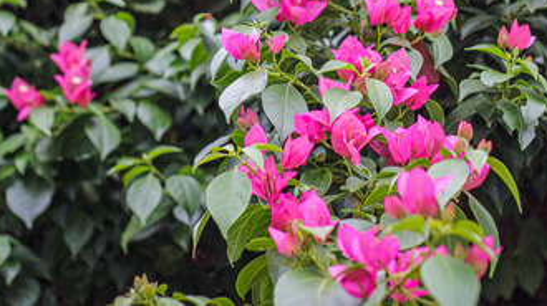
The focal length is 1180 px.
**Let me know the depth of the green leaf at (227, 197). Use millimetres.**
About 929 mm from the camera.

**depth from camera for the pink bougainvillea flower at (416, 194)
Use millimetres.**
The pink bougainvillea flower at (416, 194) sits about 828 mm away.

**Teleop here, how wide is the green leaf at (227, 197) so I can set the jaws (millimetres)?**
32 mm or so.

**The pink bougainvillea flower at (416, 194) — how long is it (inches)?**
Somewhere around 2.1 in.

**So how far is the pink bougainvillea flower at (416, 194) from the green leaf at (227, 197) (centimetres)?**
Estimated: 17.5 cm.

